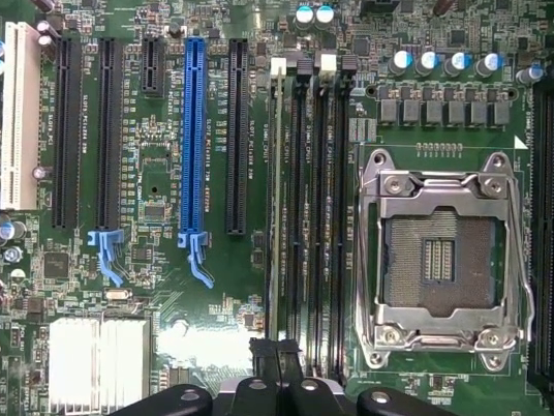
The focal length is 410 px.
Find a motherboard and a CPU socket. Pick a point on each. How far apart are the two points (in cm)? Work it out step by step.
Motherboard: pixel (315, 149), depth: about 19.2 cm
CPU socket: pixel (442, 278), depth: about 18.9 cm
Offset across the image: about 8.4 cm
Depth offset = 19.2 - 18.9 = 0.3 cm
Total distance = sqrt(offset across the image^2 + depth offset^2) = sqrt(8.4^2 + 0.3^2) = 8.4 cm
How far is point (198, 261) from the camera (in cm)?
18.3
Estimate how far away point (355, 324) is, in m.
0.19
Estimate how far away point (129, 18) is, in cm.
19.7
